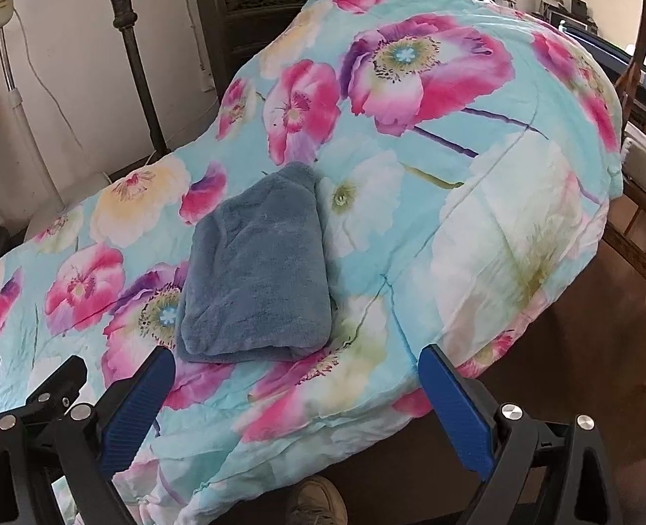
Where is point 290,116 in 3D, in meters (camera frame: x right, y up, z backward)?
(-0.051, 0.242, -0.463)

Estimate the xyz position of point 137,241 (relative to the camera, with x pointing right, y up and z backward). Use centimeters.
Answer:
(-33.4, 3.9, -47.6)

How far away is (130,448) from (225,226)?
31.2 centimetres

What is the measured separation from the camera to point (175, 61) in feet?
2.566

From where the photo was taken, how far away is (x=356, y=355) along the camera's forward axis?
26.2cm

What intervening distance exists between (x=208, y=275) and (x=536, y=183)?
35.4 cm

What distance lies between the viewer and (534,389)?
0.642 meters

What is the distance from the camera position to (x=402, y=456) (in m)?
0.571

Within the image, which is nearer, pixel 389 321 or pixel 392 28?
pixel 389 321

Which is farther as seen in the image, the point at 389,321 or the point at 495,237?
the point at 389,321

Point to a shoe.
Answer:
(316, 514)

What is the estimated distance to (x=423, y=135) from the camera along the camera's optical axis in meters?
0.300

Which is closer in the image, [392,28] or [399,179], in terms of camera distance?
[399,179]

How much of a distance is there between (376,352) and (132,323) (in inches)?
13.51

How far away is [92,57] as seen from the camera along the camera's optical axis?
0.578 m

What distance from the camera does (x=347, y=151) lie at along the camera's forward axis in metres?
0.384

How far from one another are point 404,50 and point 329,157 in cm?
19.4

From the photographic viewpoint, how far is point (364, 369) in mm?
239
